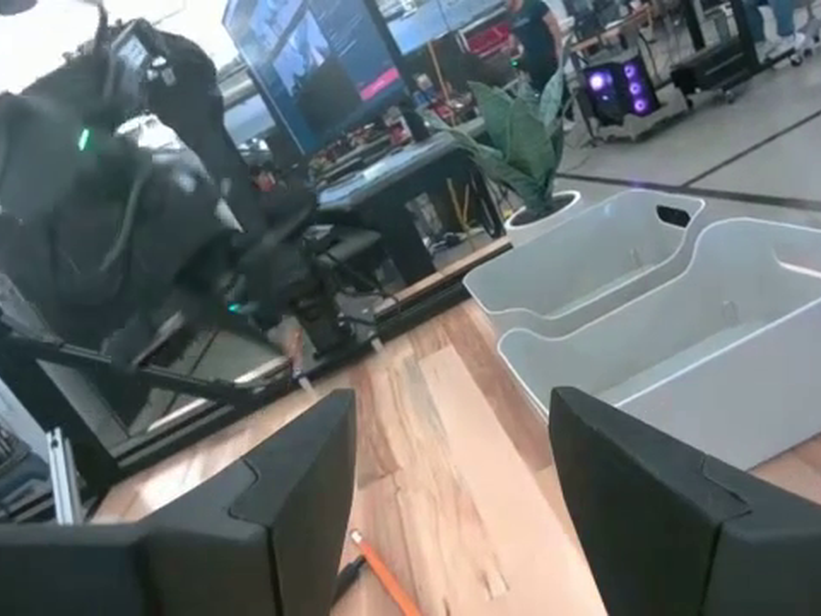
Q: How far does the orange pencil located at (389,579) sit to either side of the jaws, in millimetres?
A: 18 mm to the left
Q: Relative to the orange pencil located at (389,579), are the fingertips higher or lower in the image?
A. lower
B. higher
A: B
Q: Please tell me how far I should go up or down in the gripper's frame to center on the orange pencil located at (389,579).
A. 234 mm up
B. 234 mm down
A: B
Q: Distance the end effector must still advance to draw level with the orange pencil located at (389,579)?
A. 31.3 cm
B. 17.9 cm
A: B
